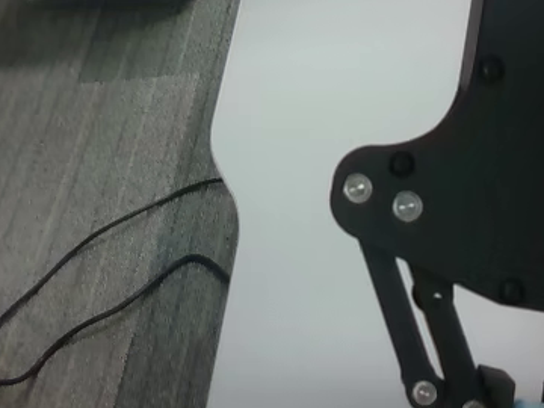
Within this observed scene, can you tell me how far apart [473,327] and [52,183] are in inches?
51.60

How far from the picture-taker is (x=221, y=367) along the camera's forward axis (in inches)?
14.05

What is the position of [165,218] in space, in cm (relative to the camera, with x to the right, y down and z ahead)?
(-16.8, 2.3, 144.3)

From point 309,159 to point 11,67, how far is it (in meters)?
1.489

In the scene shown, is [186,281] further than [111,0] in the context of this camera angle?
No

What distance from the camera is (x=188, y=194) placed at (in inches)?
57.40

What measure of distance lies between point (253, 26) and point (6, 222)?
117.4 centimetres

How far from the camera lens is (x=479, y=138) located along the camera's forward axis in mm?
156

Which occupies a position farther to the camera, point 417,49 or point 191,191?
point 191,191

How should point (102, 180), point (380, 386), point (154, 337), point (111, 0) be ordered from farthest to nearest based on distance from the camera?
1. point (111, 0)
2. point (102, 180)
3. point (154, 337)
4. point (380, 386)

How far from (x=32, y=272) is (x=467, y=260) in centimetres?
137.5

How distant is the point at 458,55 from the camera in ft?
1.336

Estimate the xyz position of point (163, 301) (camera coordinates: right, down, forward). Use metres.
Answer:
(-0.159, 0.144, 1.358)

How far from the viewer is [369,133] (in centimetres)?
39.8

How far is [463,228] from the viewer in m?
0.158

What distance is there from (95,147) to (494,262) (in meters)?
1.467

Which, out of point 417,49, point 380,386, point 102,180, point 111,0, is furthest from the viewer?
point 111,0

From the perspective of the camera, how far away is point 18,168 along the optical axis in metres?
1.610

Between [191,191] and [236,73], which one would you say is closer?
[236,73]

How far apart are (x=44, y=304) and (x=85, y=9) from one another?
25.87 inches

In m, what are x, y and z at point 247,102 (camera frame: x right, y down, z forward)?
(-0.012, -0.048, 0.430)

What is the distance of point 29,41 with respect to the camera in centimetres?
179.7

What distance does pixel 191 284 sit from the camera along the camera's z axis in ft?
4.461
